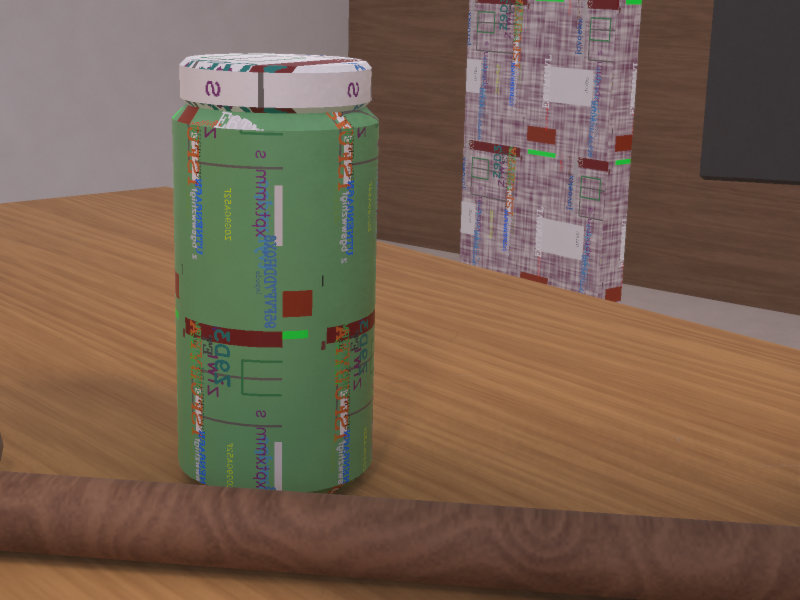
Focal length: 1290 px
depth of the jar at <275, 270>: 42.2 centimeters.
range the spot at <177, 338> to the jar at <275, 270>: 5.3 centimeters.
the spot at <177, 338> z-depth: 45.2 centimeters.
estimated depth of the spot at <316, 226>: 42.2 centimeters.
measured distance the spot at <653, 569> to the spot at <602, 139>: 156.1 centimeters.
